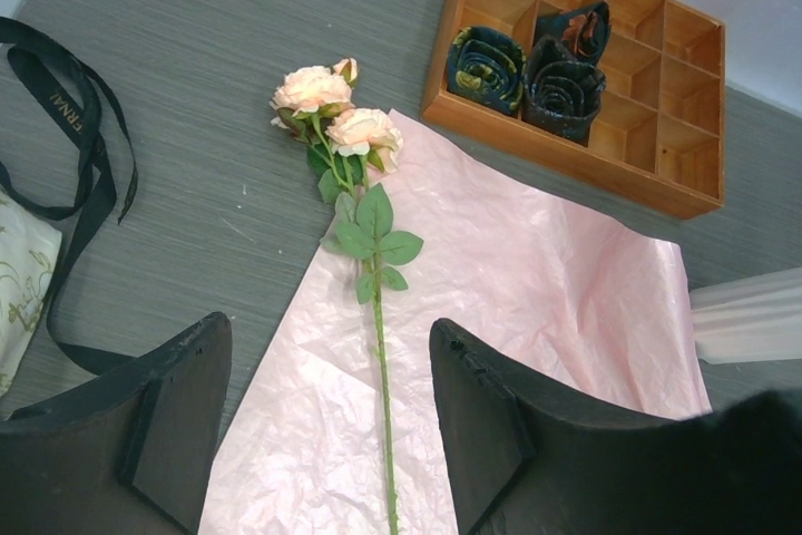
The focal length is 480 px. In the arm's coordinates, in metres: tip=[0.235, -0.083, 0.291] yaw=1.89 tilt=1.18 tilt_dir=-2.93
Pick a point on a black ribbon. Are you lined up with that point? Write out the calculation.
Black ribbon: at (36, 52)
Spot straight below the gripper: (244, 383)
Gap right in the picture ~ -0.197 m
Gap up in the picture ~ 0.276 m
Picture right, in the arm's axes = (cos(yaw), sin(yaw)) = (cos(1.89), sin(1.89)) = (-0.314, 0.949)
Picture up, in the arm's axes = (-sin(yaw), cos(yaw)) = (-0.949, -0.314)
Move = gap right * picture right + gap up * picture up = -0.197 * (-0.314, 0.949) + 0.276 * (-0.949, -0.314) = (-0.200, -0.274) m
Target = tip + move = (0.235, -0.083) + (-0.200, -0.274) = (0.035, -0.357) m
Distance to move = sqrt((-0.200)**2 + (-0.274)**2) = 0.339 m
Lined up (within 0.02 m)? 0.339 >= 0.02, so no
